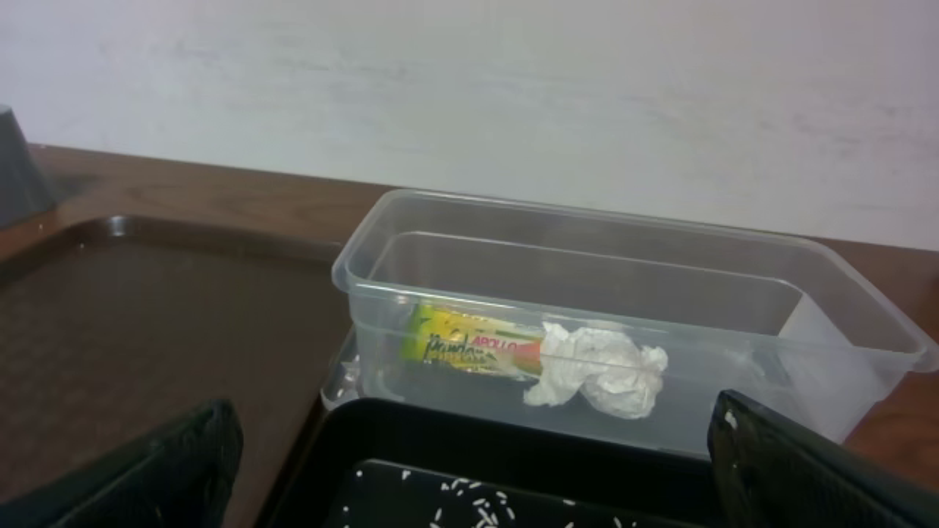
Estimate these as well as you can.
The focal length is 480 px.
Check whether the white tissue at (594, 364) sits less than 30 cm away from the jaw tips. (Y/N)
Y
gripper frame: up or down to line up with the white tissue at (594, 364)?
down
